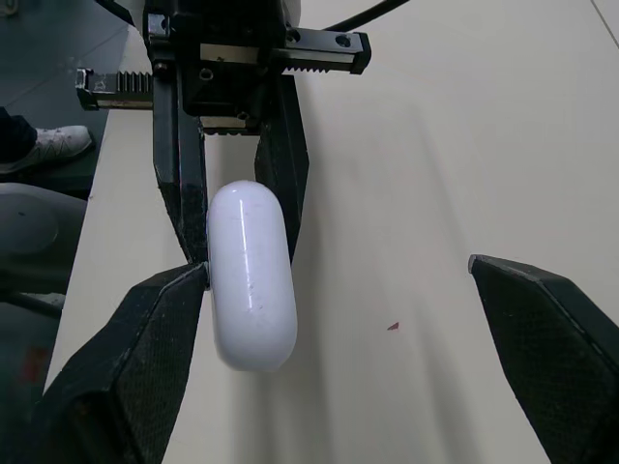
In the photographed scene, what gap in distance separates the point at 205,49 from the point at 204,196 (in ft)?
0.165

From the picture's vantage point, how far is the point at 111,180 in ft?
0.792

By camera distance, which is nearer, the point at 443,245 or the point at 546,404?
the point at 546,404

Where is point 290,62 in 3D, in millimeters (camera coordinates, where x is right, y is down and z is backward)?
(-7, -64, -139)

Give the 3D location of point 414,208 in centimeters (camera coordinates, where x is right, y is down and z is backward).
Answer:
(6.9, -1.7, -24.7)

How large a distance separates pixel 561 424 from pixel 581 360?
0.014m

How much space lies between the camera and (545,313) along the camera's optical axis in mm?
72

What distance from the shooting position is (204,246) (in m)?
0.113

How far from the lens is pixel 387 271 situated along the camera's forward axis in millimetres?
227

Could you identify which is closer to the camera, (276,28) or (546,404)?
(546,404)

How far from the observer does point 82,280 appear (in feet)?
0.699

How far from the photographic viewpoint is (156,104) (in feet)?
0.411

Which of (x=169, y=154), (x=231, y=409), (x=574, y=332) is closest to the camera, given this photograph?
(x=574, y=332)

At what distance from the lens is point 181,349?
0.080m

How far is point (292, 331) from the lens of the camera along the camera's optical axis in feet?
0.312

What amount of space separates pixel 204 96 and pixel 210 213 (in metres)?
0.053

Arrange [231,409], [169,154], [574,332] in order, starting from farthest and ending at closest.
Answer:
[231,409] > [169,154] > [574,332]

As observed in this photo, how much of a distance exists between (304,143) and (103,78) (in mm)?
74

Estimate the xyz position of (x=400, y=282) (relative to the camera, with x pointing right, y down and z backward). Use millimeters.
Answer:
(55, 29, -225)

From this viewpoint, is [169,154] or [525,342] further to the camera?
[169,154]

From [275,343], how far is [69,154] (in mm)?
1090

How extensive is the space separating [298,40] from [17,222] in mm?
294

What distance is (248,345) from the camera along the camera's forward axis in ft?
0.293
